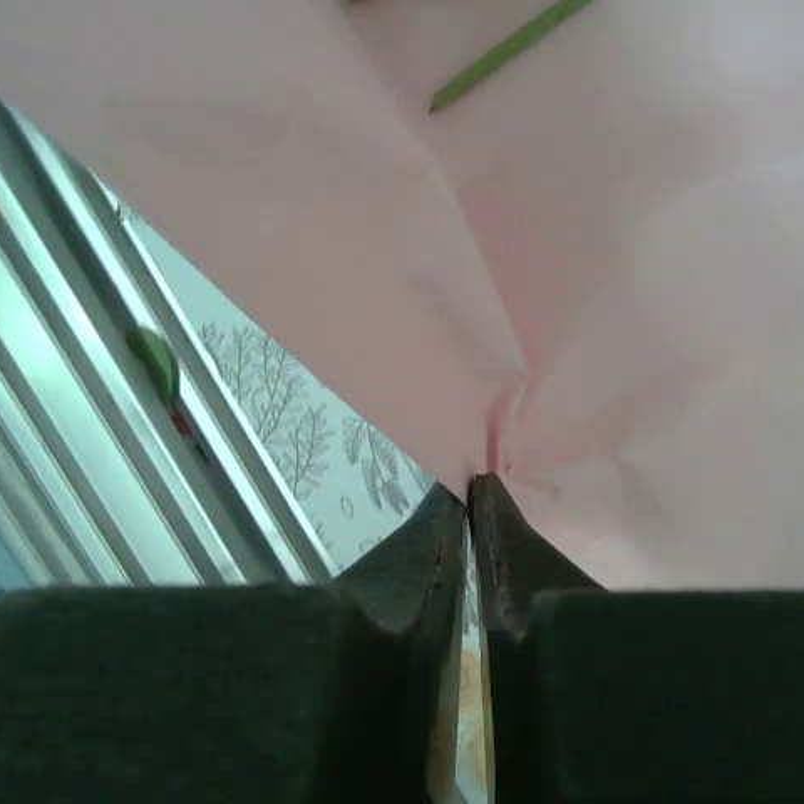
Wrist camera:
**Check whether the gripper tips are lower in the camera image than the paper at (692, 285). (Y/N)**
Y

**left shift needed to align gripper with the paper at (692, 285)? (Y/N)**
N

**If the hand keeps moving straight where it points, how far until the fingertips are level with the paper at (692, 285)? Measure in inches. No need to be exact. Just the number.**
3

